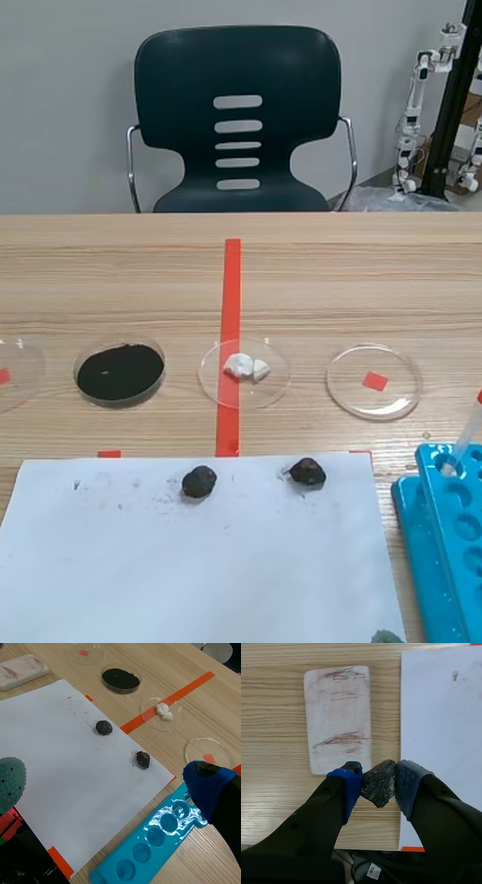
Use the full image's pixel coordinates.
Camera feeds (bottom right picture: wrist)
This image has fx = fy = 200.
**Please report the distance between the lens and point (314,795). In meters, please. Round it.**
Its depth is about 0.09 meters.

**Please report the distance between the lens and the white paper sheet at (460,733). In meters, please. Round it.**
Its depth is about 0.19 meters.

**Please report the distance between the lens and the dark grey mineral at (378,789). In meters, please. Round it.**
Its depth is about 0.13 meters.

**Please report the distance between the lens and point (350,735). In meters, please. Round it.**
Its depth is about 0.19 meters.

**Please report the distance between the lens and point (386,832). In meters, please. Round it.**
Its depth is about 0.22 meters.

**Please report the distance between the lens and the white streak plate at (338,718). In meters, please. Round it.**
Its depth is about 0.19 meters.

